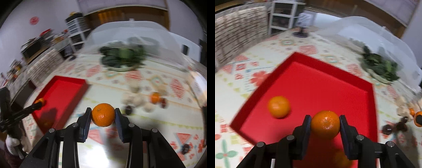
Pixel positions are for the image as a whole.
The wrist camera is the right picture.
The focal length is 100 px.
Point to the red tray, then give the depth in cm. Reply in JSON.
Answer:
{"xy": [309, 84], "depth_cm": 23.7}

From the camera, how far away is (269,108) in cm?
14.3

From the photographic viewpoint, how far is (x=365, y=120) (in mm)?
207

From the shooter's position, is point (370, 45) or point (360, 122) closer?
point (360, 122)

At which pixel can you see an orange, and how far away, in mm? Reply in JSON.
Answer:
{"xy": [325, 124], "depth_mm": 100}

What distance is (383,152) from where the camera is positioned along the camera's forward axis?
0.181 ft

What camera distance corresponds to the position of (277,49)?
32.1 centimetres

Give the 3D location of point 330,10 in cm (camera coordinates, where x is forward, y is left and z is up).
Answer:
(126.8, -16.3, 113.6)

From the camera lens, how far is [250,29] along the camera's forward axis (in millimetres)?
428

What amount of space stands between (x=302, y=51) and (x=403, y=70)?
1.795 ft

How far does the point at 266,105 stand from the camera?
170mm

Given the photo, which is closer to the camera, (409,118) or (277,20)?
(409,118)

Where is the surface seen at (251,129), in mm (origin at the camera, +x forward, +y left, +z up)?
(132, 113, -72)

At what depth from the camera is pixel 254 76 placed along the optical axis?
8.47 inches

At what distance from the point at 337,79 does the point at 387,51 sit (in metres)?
0.473

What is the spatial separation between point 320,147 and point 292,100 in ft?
0.336

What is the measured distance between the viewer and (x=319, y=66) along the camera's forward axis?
271mm

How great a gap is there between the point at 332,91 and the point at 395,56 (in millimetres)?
522

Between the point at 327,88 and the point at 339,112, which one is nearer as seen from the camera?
the point at 339,112
